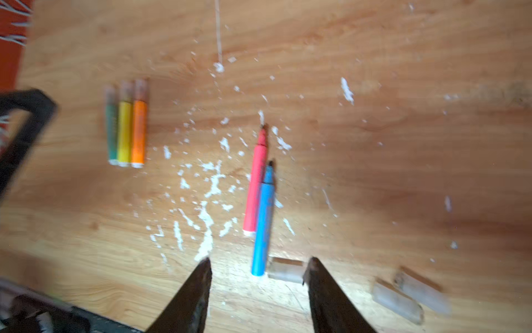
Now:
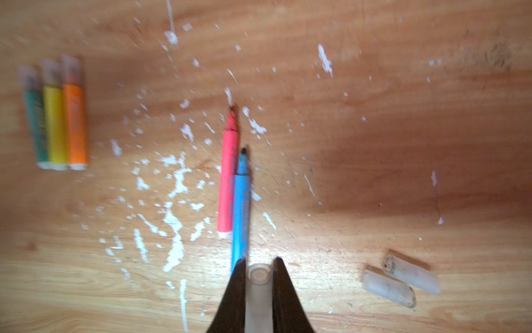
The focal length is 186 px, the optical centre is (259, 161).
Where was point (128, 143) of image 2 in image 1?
[177, 149]
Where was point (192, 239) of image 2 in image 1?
[221, 235]
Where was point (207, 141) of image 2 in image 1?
[240, 153]
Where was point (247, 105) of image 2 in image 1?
[276, 125]
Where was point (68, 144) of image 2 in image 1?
[132, 147]
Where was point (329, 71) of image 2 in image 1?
[350, 100]
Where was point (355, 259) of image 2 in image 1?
[366, 271]
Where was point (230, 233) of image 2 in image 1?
[254, 233]
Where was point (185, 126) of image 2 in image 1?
[223, 139]
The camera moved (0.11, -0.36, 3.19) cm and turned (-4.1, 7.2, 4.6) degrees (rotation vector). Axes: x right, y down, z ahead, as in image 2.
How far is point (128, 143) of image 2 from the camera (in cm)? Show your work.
In image 1: (177, 149)
Lens distortion: small
Corrected for the turn = (177, 149) rotated by (4.1, -7.2, -4.6) degrees = (145, 142)
Parallax in x = 145 - 128 = 17 px
Pixels from centre = 145 - 259 = -114 px
Depth = (focal length × move right - pixels from centre × move ahead) / parallax = (186 × 0.11 - (-114) × 3.19) / 17 = (20.46 - (-363.66)) / 17 = 384.12 / 17 = 22.6 cm
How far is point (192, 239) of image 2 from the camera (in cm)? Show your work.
In image 1: (221, 235)
Lens distortion: small
Corrected for the turn = (221, 235) rotated by (4.1, -7.2, -4.6) degrees = (203, 226)
Parallax in y = 226 - 239 = -13 px
Pixels from centre = 226 - 161 = 65 px
Depth = (focal length × move down - pixels from centre × move ahead) / parallax = (186 × (-0.36) - 65 × 3.19) / (-13) = (-66.96 - 207.35) / (-13) = -274.31 / (-13) = 21.1 cm
